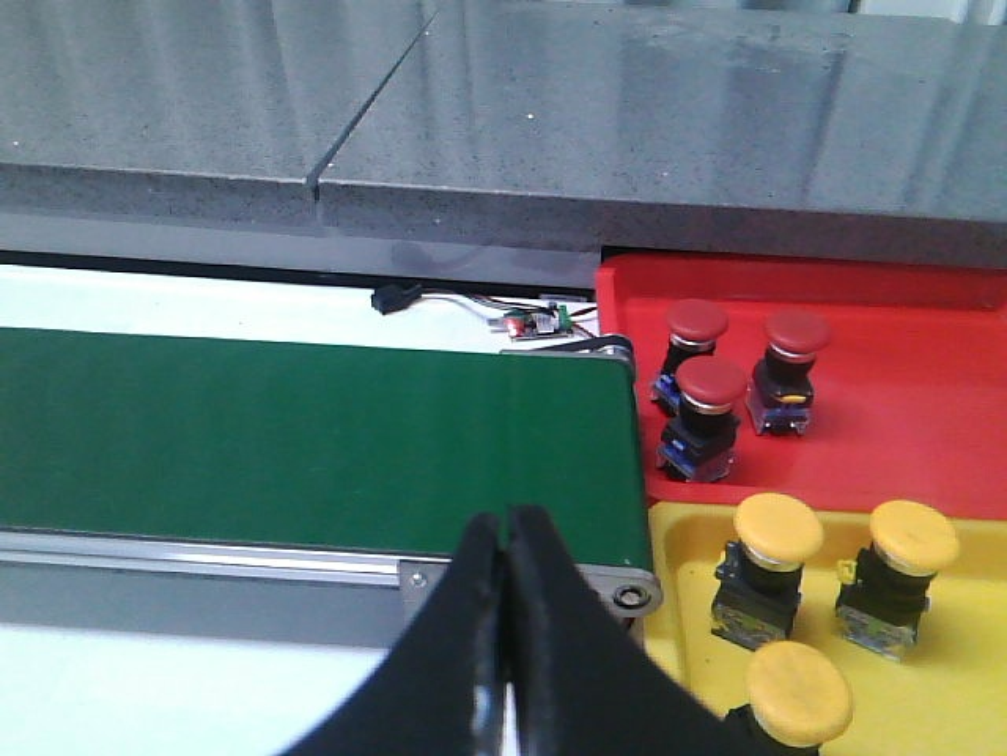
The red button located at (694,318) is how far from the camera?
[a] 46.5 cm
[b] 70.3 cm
a
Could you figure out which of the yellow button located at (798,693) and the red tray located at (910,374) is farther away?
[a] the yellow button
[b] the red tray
b
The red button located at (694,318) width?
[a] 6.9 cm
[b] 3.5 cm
b
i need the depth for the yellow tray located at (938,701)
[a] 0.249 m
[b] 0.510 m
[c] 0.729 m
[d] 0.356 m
d
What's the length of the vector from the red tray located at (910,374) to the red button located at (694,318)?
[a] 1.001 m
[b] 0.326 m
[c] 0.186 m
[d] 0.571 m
c
